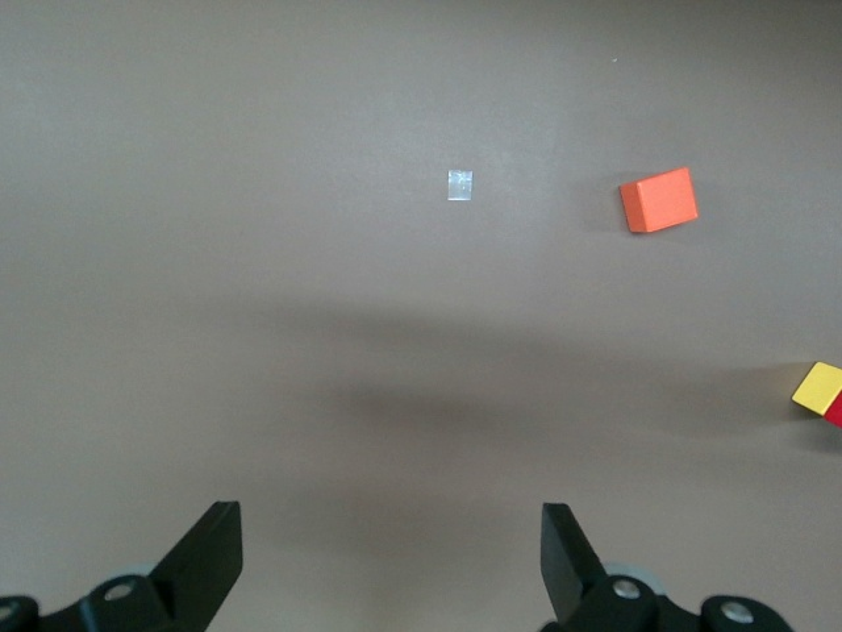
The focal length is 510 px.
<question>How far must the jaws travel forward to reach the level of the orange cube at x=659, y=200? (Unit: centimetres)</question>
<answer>32.9 cm</answer>
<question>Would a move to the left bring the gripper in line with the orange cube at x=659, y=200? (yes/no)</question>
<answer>no</answer>
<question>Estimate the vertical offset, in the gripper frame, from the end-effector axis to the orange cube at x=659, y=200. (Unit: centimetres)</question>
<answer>up: 14.8 cm</answer>
